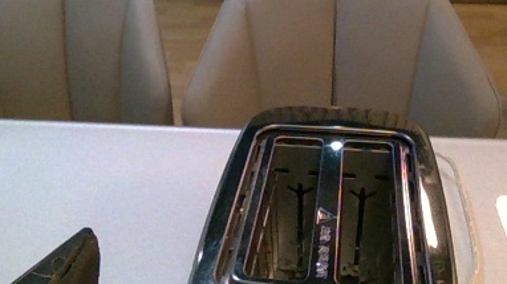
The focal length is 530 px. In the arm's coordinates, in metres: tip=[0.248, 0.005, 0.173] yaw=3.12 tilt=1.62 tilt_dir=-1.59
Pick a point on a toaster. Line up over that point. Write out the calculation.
Toaster: pixel (325, 259)
Going straight down, the gripper lands: below the image
Error right in the image ≈ 0.019 m
Error up in the image ≈ 0.162 m
Image right, in the arm's axes = (cos(yaw), sin(yaw)) = (cos(3.12), sin(3.12)) = (-1.000, 0.022)
Image up, in the arm's axes = (-sin(yaw), cos(yaw)) = (-0.022, -1.000)
Move = error right × image right + error up × image up = 0.019 × (-1.000, 0.022) + 0.162 × (-0.022, -1.000) = (-0.023, -0.162) m
Target = tip + move = (0.248, 0.005) + (-0.023, -0.162) = (0.225, -0.157) m
Distance to move = √((-0.023)² + (-0.162)²) = 0.164 m
Lined up before the move (within 0.02 m)? 0.164 ≥ 0.02, so no
